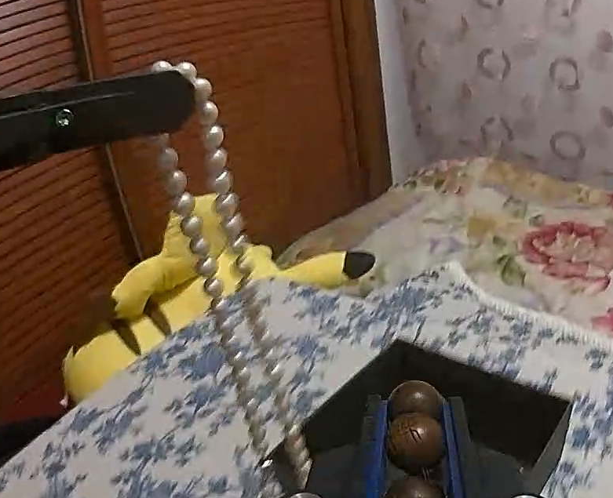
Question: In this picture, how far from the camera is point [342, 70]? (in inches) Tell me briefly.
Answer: In camera coordinates, point [342, 70] has a depth of 51 inches.

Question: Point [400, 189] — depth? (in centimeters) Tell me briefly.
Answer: From where the picture was taken, point [400, 189] is about 139 centimeters away.

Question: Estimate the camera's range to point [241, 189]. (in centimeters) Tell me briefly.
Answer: The camera is separated from point [241, 189] by 113 centimeters.

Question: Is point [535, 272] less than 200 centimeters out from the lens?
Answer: yes

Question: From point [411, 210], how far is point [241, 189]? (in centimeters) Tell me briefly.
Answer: The distance separating point [411, 210] and point [241, 189] is roughly 44 centimeters.

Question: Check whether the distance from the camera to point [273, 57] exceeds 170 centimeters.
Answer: no

